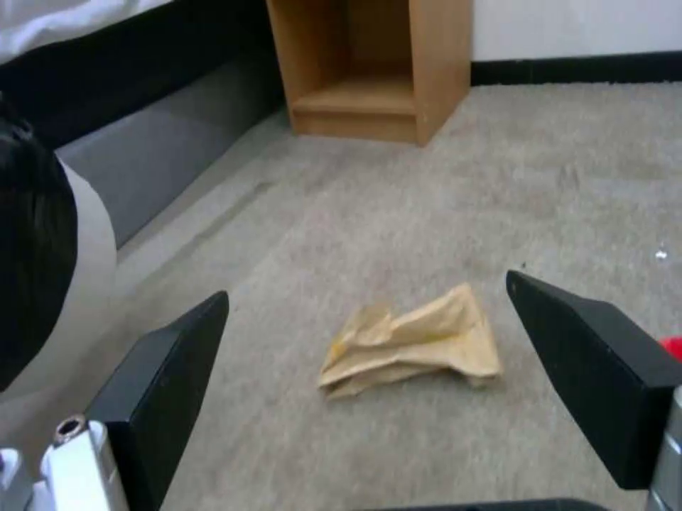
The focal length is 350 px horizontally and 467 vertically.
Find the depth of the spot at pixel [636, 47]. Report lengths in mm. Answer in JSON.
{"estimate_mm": 751}
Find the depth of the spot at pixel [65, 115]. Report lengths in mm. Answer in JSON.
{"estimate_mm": 654}
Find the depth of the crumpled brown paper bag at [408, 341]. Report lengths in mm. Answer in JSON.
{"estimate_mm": 369}
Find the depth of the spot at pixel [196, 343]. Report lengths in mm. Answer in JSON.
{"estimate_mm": 104}
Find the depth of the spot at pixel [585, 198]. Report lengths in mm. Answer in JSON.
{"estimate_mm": 538}
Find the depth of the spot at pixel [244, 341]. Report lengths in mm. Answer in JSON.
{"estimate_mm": 481}
